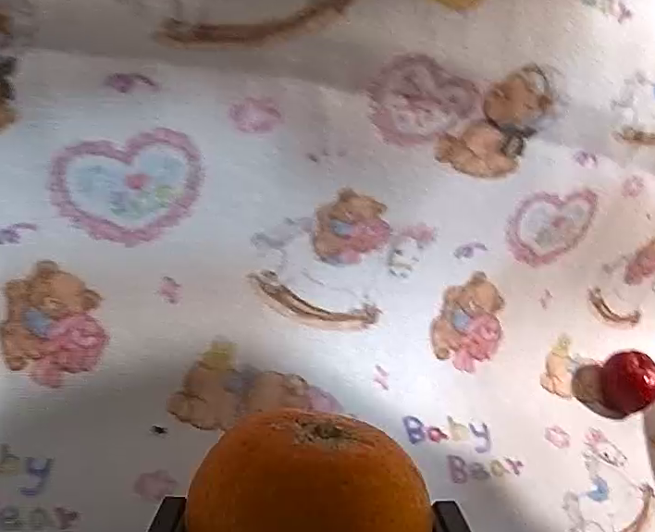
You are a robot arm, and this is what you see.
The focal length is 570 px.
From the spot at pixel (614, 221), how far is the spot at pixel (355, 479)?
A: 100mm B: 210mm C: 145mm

C: 145mm

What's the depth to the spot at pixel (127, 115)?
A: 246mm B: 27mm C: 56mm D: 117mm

D: 117mm

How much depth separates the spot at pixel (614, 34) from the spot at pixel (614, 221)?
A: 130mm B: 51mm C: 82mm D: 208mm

B: 51mm

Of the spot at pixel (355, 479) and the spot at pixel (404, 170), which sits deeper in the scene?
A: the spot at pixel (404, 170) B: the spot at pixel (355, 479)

A: the spot at pixel (404, 170)

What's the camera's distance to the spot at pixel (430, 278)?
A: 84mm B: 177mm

B: 177mm

